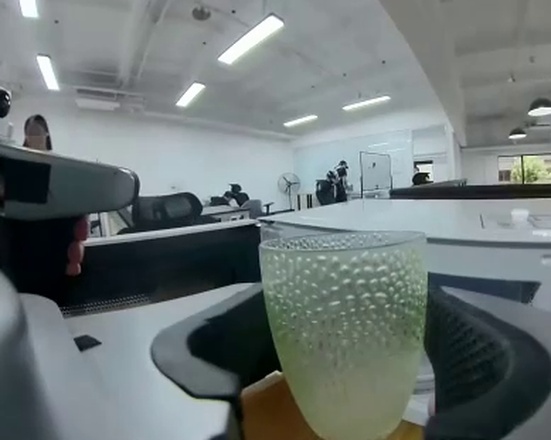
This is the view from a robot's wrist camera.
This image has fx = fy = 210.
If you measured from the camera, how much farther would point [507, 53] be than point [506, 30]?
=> 0.46 m
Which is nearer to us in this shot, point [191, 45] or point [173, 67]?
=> point [191, 45]
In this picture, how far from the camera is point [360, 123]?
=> 6.56 m
